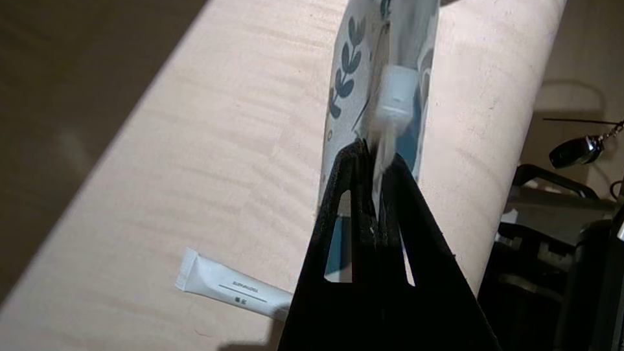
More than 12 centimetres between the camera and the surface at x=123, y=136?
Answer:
yes
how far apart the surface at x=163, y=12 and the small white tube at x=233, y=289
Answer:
Roughly 16.7 centimetres.
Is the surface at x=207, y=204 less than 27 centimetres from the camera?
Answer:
yes
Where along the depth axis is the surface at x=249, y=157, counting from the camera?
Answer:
22.3 centimetres.
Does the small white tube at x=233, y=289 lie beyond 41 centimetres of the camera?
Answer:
no
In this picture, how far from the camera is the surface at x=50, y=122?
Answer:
That's 22.8 centimetres.
